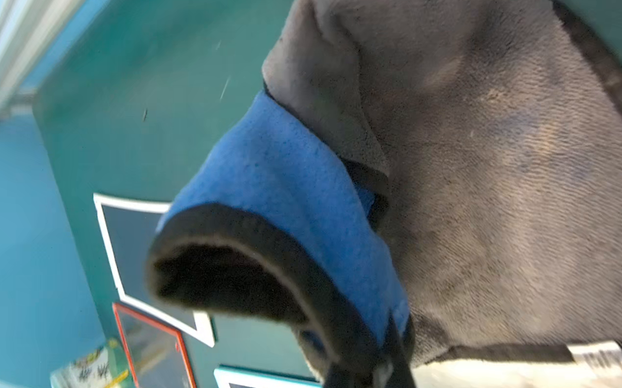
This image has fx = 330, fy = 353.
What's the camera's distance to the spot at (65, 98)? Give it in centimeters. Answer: Along the camera's viewing axis, the spot at (65, 98) is 55 centimetres out.
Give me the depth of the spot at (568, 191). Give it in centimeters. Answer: The distance between the lens and the spot at (568, 191) is 13 centimetres.
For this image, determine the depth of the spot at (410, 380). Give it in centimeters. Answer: The distance from the camera to the spot at (410, 380) is 8 centimetres.
